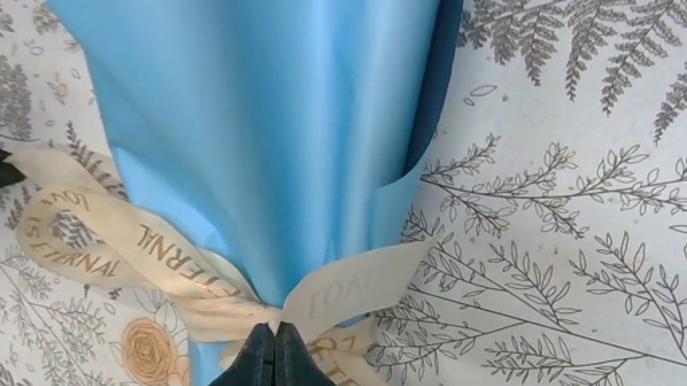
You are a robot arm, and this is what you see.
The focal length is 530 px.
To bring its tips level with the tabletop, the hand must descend 89 mm.
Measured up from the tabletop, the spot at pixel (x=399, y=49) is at 35 mm.
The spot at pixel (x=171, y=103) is 70 mm above the tabletop.
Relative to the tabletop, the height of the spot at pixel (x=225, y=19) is 63 mm.
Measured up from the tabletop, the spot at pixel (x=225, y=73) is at 63 mm.
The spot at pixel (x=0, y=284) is 0 mm above the tabletop.
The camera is 217 mm above the tabletop.
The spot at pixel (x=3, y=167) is 22 mm above the tabletop.
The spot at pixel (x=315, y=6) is 39 mm above the tabletop.
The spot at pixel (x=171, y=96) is 70 mm above the tabletop.
